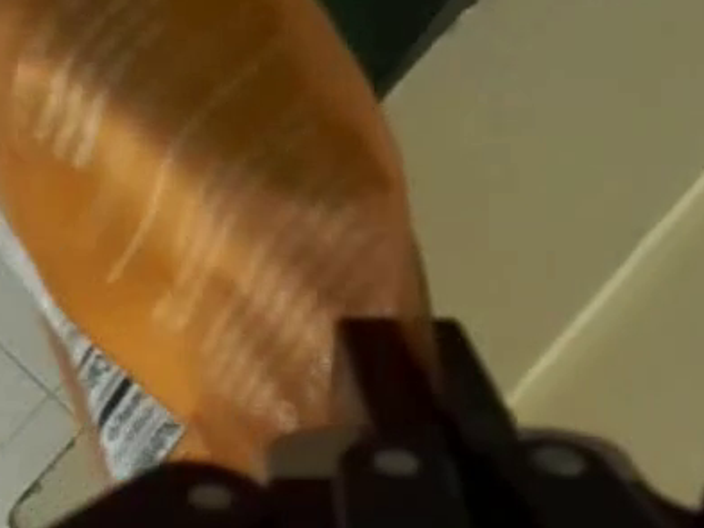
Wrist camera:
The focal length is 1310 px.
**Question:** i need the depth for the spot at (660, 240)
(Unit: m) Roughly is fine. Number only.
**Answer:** 0.33

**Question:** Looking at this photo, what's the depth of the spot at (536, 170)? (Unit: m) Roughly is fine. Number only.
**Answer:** 0.33

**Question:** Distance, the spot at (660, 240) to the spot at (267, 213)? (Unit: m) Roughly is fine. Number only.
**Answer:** 0.17

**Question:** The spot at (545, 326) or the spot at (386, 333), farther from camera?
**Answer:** spot at (545, 326)

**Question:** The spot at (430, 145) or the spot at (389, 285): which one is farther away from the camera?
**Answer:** spot at (430, 145)

